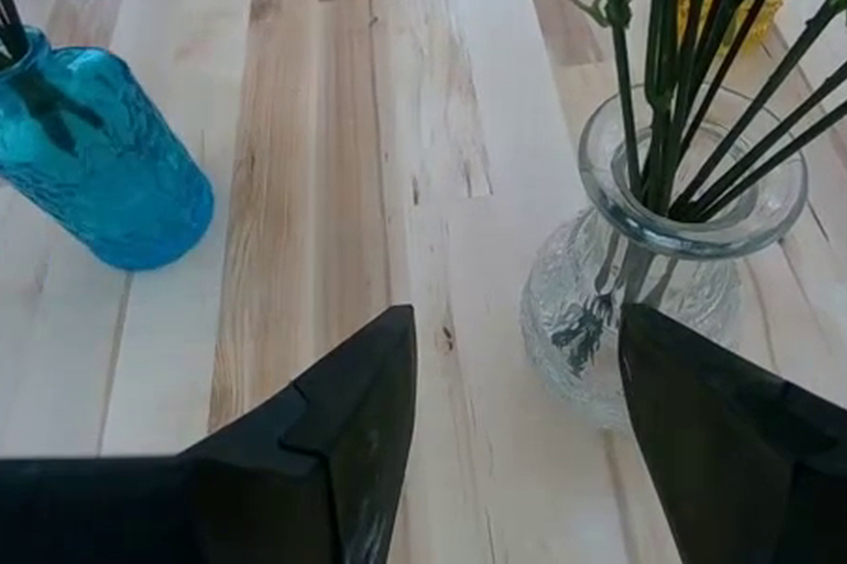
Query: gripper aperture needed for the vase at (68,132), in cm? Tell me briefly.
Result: roughly 6.1 cm
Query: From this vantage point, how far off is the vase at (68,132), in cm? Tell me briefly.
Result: About 22.6 cm from the camera.
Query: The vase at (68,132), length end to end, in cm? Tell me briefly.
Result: 10.5 cm end to end.
